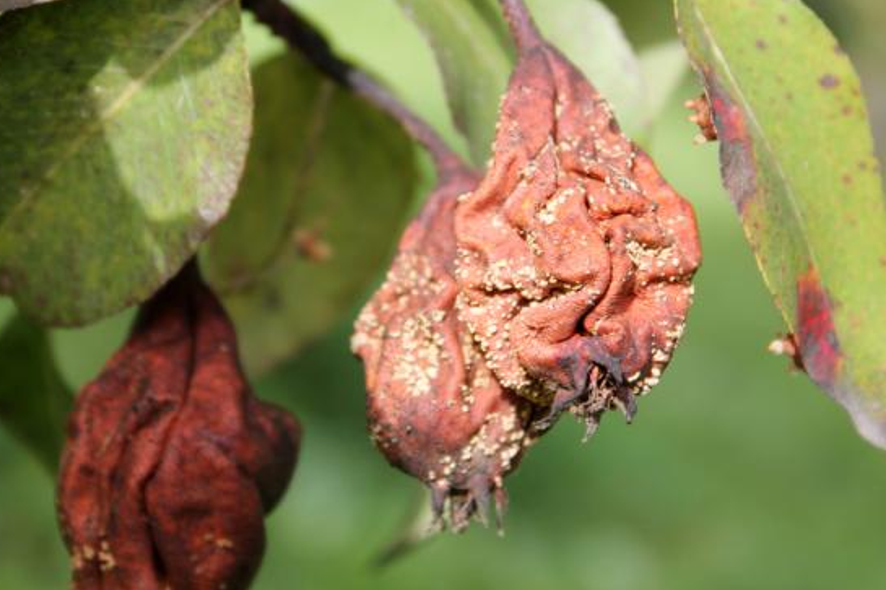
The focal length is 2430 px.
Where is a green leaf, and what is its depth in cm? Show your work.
Pixel: (309, 212)
Opposite edges: (264, 368), (338, 91)
Span in pixels = √((338 − 264)² + (368 − 91)²) = 287 px
Actual span ≈ 5.1 cm
Depth = focal length × actual span ÷ span in pixels = 2430 × 5.1 ÷ 287 = 43.2 cm
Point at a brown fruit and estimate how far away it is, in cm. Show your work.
Pixel: (573, 249)
Opposite edges: (543, 44), (592, 425)
Span in pixels = √((592 − 543)² + (425 − 44)²) = 384 px
Actual span ≈ 4.8 cm
Depth = focal length × actual span ÷ span in pixels = 2430 × 4.8 ÷ 384 = 30.4 cm
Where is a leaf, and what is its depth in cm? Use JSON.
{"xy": [85, 145], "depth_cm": 32.6}
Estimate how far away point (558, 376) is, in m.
0.300
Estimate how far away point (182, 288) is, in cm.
35.4
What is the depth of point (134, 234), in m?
0.326
